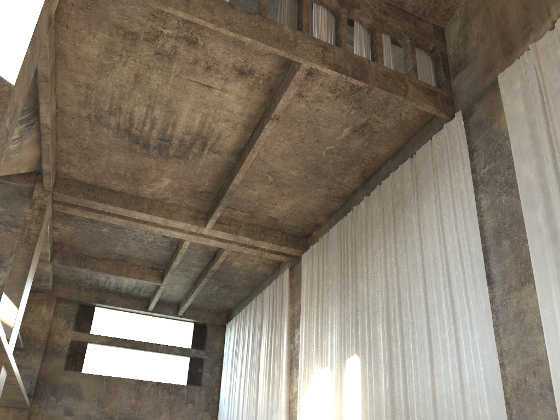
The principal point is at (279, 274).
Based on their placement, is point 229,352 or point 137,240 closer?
point 137,240

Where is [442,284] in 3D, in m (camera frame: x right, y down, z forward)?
(3.19, 0.18, 9.41)

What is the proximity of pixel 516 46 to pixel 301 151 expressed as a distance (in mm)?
5324

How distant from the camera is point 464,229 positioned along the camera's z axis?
30.0ft

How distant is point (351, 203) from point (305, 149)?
2.55m

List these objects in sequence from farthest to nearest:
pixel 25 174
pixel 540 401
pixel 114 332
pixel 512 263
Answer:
pixel 114 332 → pixel 25 174 → pixel 512 263 → pixel 540 401

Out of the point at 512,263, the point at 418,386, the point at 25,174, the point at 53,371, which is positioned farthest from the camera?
the point at 53,371

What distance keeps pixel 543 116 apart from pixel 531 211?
5.24 feet

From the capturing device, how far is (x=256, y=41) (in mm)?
8813

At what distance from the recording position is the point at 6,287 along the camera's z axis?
1240 cm

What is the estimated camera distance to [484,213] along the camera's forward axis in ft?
29.5

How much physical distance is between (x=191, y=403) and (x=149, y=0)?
59.1ft

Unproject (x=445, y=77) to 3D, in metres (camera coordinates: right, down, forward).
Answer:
(3.72, -4.42, 10.78)

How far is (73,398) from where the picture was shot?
20.6m

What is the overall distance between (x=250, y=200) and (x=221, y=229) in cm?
152

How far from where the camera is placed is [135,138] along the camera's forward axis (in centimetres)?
1232

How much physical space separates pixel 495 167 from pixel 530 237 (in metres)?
1.89

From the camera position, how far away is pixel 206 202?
14.9 metres

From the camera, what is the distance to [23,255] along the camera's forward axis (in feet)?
42.2

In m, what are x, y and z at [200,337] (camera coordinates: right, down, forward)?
(-3.95, 3.09, 23.85)

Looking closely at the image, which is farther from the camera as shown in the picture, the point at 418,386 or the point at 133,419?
the point at 133,419

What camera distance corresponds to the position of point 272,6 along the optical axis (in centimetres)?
1345

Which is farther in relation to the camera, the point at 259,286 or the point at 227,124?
the point at 259,286
